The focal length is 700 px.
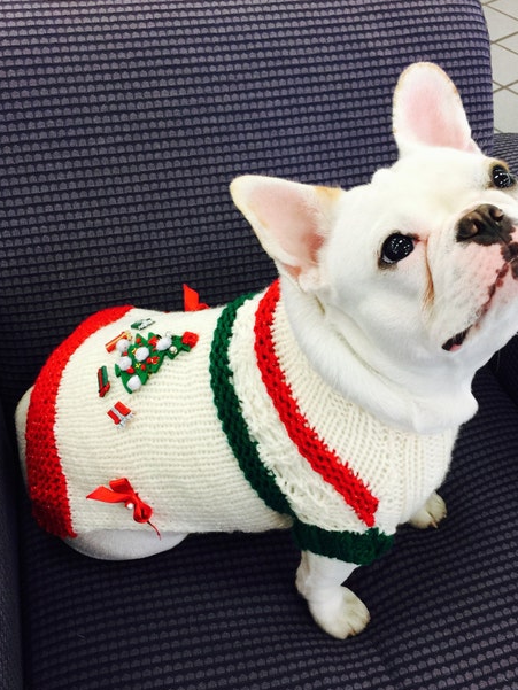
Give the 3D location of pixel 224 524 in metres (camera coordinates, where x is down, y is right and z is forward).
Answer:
(0.21, -0.04, 0.82)

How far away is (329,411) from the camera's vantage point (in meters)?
0.70

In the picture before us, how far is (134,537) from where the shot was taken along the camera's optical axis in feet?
2.76

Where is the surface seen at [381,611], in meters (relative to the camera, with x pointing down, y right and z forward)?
(0.32, 0.15, 0.84)

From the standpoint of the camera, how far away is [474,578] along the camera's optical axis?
85 centimetres

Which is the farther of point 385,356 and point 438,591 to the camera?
point 438,591

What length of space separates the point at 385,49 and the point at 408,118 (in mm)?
292

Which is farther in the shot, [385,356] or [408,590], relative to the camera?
[408,590]

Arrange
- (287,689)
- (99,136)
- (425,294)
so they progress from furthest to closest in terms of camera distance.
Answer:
(99,136)
(287,689)
(425,294)

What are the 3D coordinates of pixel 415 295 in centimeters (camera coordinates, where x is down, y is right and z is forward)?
(-4, 14, 61)

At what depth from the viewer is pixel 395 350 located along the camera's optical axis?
65 cm

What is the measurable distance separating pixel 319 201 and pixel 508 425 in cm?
54

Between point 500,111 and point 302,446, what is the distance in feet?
6.66

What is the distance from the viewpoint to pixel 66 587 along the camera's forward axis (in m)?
0.86

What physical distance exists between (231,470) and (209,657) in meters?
0.21

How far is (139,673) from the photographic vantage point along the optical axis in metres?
0.77

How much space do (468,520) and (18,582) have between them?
57cm

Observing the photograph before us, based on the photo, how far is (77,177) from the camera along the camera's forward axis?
919 mm

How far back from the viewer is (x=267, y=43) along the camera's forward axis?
928 millimetres

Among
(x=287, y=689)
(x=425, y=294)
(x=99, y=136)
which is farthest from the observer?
(x=99, y=136)

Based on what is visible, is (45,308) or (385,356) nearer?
(385,356)

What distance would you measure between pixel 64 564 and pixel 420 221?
61 centimetres

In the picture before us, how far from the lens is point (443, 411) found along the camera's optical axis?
2.34ft
